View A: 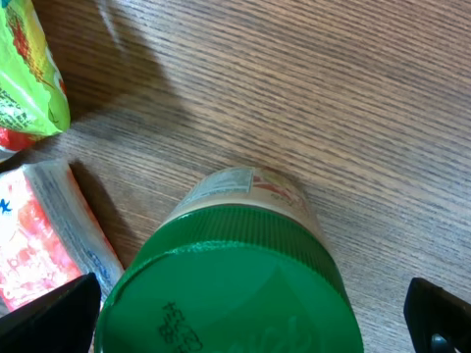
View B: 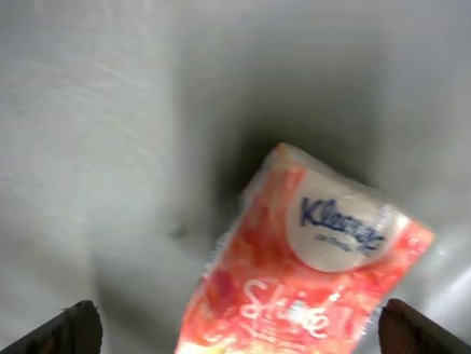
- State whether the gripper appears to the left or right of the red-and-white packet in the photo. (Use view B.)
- left
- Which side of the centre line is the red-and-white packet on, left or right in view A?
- left
